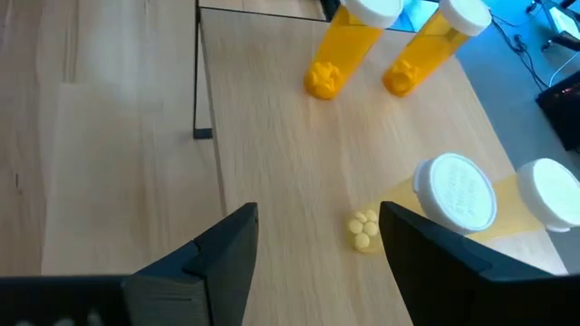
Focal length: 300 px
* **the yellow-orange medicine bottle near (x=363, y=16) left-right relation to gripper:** right
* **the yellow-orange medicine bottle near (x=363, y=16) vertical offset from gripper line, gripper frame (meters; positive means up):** 0.07
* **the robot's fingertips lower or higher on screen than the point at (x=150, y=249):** higher
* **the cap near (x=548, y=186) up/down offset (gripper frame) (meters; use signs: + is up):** 0.01
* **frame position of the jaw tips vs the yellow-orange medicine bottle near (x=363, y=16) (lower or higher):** lower
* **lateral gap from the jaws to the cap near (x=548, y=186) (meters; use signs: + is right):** 0.08
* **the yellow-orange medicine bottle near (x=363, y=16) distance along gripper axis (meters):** 0.04
